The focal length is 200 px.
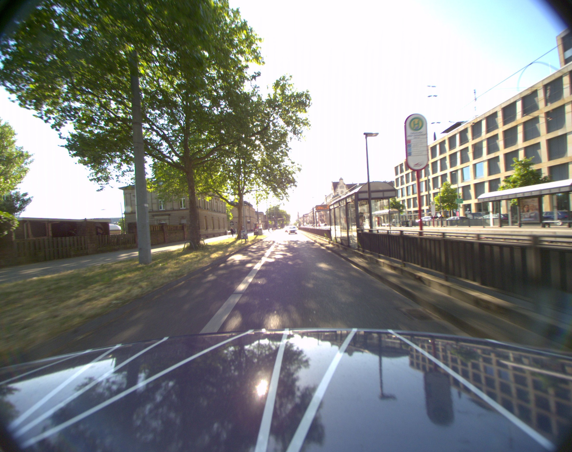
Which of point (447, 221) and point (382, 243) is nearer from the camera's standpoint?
point (382, 243)

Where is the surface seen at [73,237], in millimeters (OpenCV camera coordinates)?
(-16101, 722, 15115)

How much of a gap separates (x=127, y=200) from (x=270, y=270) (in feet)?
127

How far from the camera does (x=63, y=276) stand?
8024 mm

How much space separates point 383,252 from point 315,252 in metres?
5.71

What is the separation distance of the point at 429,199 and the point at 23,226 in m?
57.2

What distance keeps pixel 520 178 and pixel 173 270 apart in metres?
37.5

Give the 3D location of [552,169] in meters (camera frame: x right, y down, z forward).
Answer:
(35.96, -8.02, 27.27)

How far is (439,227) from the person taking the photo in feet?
72.7

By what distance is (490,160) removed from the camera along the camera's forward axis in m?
35.3

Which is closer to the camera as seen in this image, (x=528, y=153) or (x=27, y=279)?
(x=27, y=279)

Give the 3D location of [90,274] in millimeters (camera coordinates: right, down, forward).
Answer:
(-7997, 1893, 8174)

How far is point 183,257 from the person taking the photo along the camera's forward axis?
459 inches

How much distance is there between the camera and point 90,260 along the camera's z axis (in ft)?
41.8

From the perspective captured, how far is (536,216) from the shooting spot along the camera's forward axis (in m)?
14.5

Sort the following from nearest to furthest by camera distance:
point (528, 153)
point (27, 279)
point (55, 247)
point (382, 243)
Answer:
point (382, 243), point (27, 279), point (55, 247), point (528, 153)

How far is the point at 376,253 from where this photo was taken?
6.78 meters

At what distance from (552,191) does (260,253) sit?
18213 mm

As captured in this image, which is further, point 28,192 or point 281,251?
point 28,192

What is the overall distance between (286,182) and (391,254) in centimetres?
2081

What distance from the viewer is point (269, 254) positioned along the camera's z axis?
11988 mm

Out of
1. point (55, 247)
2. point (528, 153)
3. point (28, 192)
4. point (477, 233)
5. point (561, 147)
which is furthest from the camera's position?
point (528, 153)

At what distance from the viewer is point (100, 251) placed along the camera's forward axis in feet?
52.7
